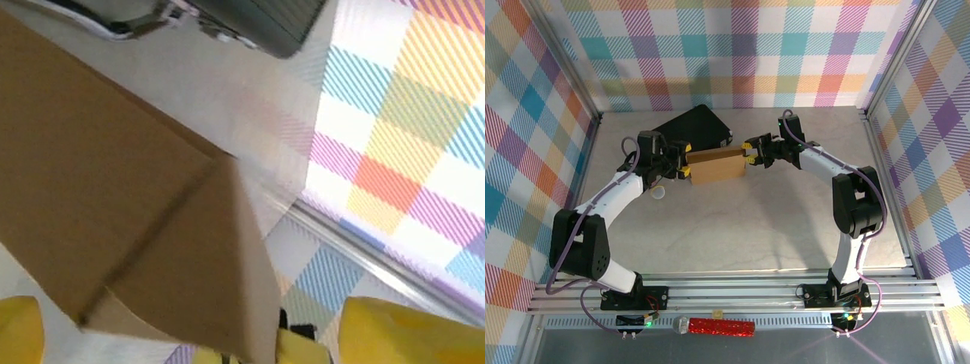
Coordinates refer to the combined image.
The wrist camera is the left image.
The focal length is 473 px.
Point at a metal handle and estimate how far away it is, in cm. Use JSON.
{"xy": [68, 4], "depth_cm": 21.4}
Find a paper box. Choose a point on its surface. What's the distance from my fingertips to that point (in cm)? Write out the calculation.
Where the fingertips would meet: pixel (191, 321), depth ≈ 9.3 cm
Paper box: pixel (39, 130), depth ≈ 10.4 cm
Forward = object depth - fingertip depth = 10.4 - 9.3 = 1.1 cm
Right of the fingertips ≈ -3.4 cm
Down from the fingertips ≈ -3.8 cm
Straight-line distance = sqrt(forward^2 + right^2 + down^2) = sqrt(1.1^2 + (-3.4)^2 + (-3.8)^2) = 5.2 cm
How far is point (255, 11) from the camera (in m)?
0.23
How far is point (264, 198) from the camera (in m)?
0.69
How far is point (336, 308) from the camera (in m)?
0.82
